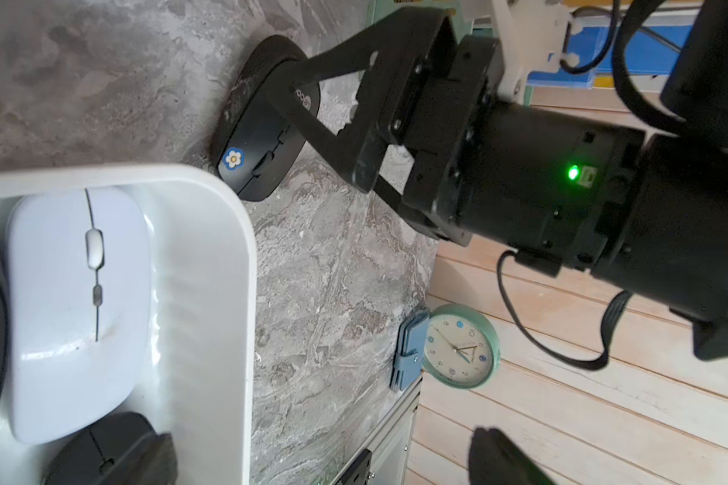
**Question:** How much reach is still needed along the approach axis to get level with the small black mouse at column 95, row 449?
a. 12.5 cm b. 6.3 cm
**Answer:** b

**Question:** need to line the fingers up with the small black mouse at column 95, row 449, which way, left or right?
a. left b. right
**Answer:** a

